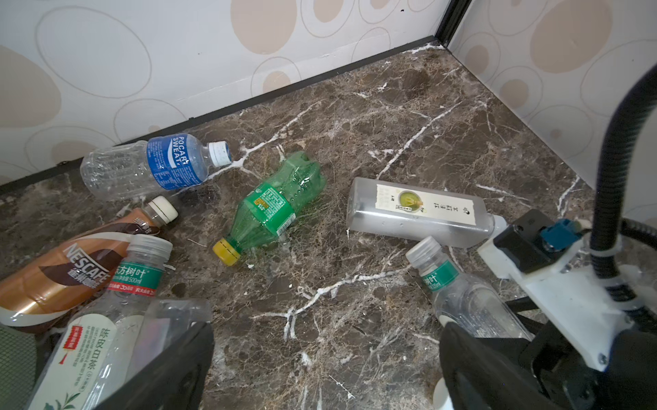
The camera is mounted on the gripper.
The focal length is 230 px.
Operator: Which way should I push the Pocari Sweat bottle located at 167,163 to get it farther from the green bottle located at 268,209: left or right, from the camera's view?
Options: left | right
Robot: left
Operator: A stop to keep the Pocari Sweat bottle located at 167,163 from being shoved away by the gripper should go on which side of the Pocari Sweat bottle located at 167,163, right or left, in the camera's view?
Options: right | left
Robot: left
Operator: Which direction in the camera image, right or left, would you advise sending the gripper so it ends up nearer the green bottle located at 268,209?
Options: left | right
Robot: left
